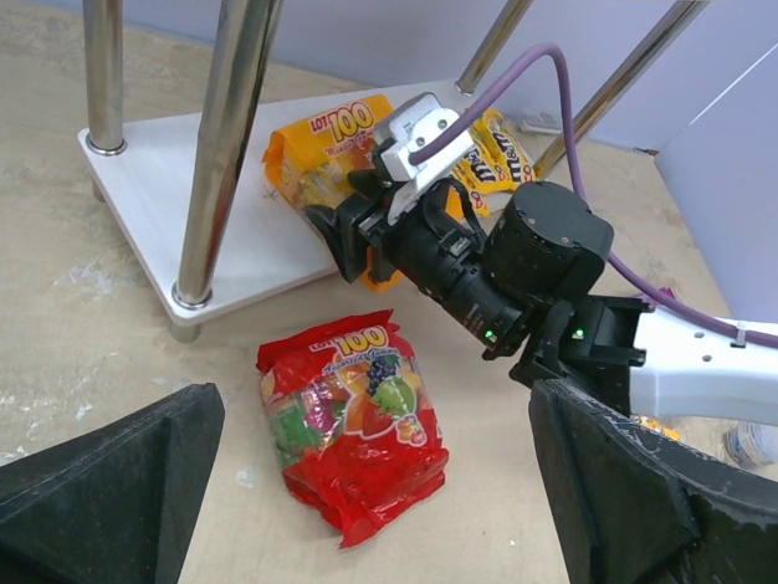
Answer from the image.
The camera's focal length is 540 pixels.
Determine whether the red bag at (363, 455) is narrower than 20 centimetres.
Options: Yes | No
Yes
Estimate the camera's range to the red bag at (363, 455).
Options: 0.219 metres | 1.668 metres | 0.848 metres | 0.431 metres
0.431 metres
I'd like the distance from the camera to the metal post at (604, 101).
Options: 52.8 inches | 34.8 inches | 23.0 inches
23.0 inches
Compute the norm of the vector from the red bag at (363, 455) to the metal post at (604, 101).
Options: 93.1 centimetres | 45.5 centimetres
45.5 centimetres
